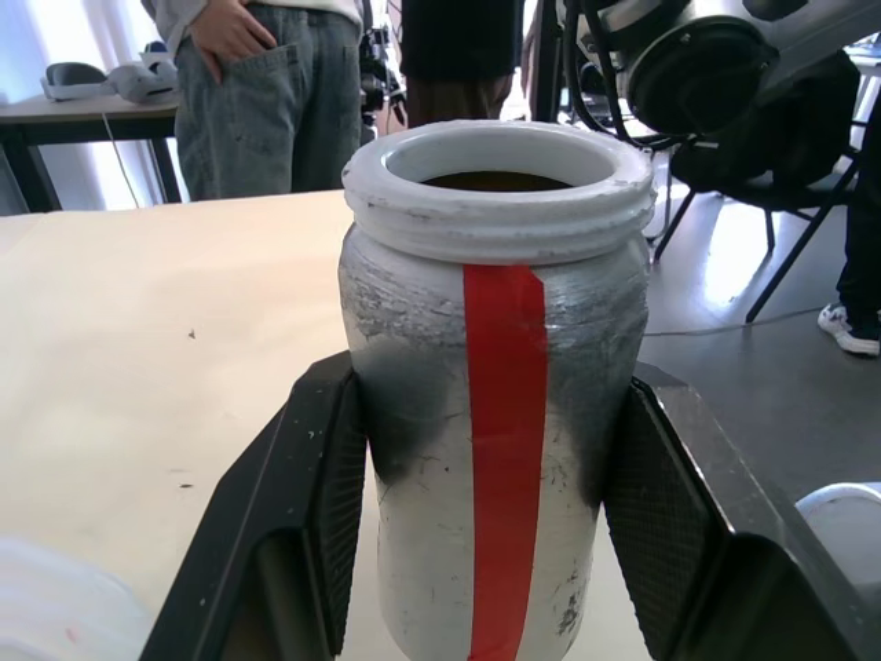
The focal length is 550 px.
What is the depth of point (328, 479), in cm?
6.4
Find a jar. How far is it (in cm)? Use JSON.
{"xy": [493, 262], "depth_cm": 6.1}
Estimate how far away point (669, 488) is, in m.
0.065
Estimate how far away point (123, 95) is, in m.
1.213
